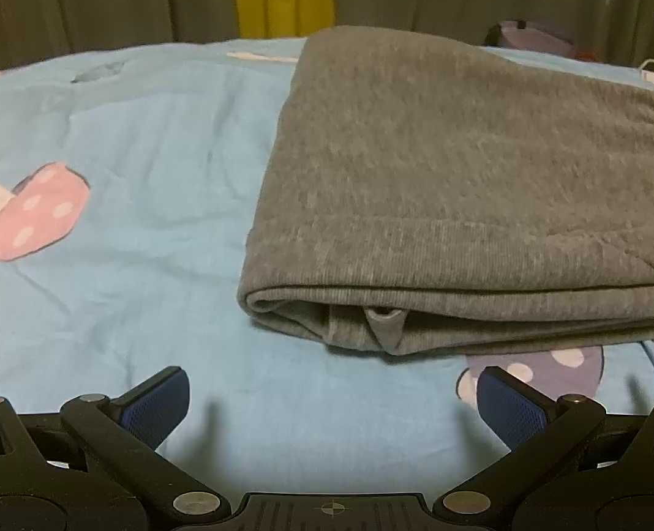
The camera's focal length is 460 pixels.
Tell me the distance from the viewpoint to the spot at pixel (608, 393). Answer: 7.5in
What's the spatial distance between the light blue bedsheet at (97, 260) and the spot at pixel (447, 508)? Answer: 9.1in
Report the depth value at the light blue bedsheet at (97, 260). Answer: 9.3in
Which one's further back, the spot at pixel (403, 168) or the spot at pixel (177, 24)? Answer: The spot at pixel (177, 24)
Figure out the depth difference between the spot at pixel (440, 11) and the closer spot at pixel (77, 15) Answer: 5.8in
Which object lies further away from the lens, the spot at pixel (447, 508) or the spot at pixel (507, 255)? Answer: The spot at pixel (507, 255)
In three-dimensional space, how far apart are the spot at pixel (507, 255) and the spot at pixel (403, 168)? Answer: 2.6in
